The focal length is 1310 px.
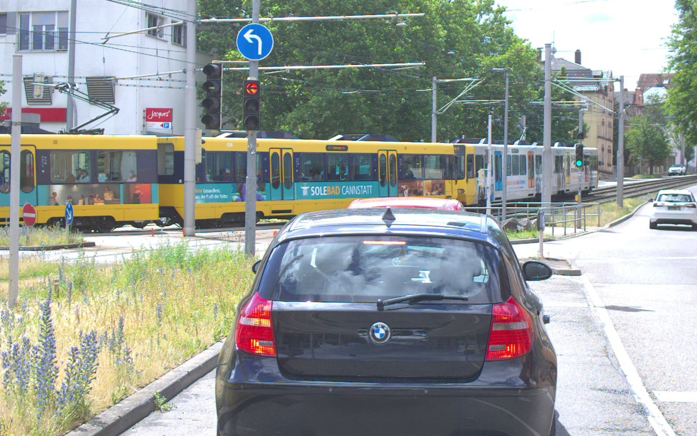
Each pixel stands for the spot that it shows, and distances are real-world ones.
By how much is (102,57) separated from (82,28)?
2015mm

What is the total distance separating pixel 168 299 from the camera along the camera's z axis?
1361 cm

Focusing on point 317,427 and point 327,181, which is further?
point 327,181

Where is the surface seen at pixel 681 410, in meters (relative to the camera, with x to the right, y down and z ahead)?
(2.41, 1.38, 9.45)

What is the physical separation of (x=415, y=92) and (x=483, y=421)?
7063 cm

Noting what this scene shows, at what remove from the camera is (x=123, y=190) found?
150 feet

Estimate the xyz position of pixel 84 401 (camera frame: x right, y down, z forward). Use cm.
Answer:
(-160, 111, 796)

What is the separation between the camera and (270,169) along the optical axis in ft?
167

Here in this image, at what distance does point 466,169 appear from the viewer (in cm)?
6173

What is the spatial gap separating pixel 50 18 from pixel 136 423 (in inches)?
2637

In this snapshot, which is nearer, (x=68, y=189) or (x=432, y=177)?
(x=68, y=189)

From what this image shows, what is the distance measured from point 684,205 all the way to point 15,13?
136ft

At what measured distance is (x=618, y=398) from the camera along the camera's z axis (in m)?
10.1

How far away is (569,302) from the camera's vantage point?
59.1 ft

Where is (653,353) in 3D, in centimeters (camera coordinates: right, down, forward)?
(299, 132, 1283)

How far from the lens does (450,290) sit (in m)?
6.57

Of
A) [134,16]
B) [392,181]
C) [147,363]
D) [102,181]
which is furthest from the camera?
[134,16]

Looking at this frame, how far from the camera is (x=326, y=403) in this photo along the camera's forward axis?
604cm

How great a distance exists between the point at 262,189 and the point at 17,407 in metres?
42.2

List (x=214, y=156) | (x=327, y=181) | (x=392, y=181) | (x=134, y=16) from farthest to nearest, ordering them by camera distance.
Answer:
(x=134, y=16) → (x=392, y=181) → (x=327, y=181) → (x=214, y=156)

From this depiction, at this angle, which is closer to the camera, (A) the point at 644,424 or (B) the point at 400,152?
(A) the point at 644,424

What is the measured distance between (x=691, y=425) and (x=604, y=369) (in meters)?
2.57

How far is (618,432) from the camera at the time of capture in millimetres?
8598
